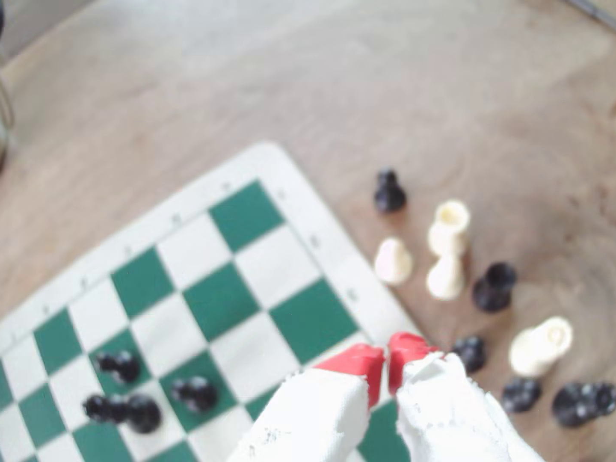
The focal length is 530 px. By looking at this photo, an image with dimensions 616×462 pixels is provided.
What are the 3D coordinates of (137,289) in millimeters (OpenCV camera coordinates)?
(-105, 36, 308)

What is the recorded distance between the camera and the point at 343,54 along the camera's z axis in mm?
374

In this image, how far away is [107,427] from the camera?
268 mm

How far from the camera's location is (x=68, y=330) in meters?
0.30

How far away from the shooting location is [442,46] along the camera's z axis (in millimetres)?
364

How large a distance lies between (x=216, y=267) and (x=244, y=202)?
0.147ft

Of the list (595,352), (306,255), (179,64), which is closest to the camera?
(595,352)

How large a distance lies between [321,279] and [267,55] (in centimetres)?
19.2

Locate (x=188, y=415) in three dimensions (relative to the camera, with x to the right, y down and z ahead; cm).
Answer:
(-6.6, 10.0, 26.5)

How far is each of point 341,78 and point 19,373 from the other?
1.016ft

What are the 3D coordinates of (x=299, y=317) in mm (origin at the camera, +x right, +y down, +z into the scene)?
(-5, 46, 282)

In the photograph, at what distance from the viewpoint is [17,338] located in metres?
0.31

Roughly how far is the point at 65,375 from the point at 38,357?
2.9cm

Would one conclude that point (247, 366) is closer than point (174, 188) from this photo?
Yes

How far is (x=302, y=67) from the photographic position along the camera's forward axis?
374 millimetres

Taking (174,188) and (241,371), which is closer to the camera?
(241,371)

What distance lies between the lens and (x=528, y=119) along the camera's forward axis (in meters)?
0.32

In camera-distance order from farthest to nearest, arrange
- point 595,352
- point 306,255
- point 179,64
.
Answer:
point 179,64 → point 306,255 → point 595,352

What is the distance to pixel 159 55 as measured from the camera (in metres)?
0.41

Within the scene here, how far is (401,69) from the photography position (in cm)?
35.8

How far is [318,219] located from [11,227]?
0.25 metres

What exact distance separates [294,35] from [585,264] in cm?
27.4

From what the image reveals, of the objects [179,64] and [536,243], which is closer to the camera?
[536,243]
